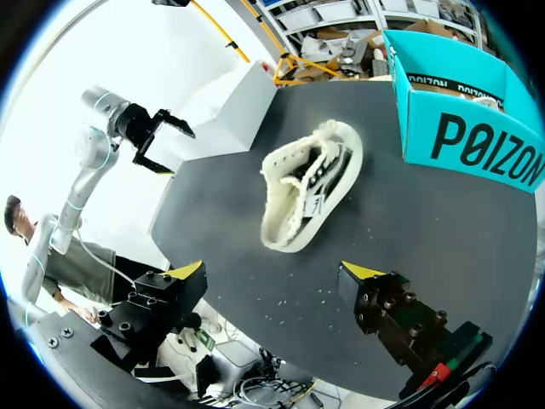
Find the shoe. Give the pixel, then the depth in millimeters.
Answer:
(310,192), 248 millimeters

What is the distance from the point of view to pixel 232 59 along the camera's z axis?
5.325 ft

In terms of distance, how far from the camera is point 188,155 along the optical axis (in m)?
0.619

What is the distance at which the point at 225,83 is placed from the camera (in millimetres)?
525

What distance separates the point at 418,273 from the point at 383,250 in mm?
71

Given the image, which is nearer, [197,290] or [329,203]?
[197,290]

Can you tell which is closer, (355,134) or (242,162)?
(355,134)

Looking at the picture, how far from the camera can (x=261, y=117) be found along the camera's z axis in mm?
502

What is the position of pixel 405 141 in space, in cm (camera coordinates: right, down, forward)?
(20.6, -9.6, 21.4)

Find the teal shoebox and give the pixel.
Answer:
(460, 129)

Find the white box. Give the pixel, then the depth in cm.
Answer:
(238, 107), 42.4 cm

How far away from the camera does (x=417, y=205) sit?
0.220m

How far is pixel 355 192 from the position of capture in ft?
0.941

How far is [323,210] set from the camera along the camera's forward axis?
0.275m

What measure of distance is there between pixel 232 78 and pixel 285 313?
661mm

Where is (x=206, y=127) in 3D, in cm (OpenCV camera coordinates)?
(-17.4, -19.3, 41.2)

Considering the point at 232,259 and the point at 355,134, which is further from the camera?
the point at 232,259

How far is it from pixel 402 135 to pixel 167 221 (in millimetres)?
733

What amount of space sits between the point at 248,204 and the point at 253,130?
0.223 metres

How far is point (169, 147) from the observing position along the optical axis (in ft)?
1.950
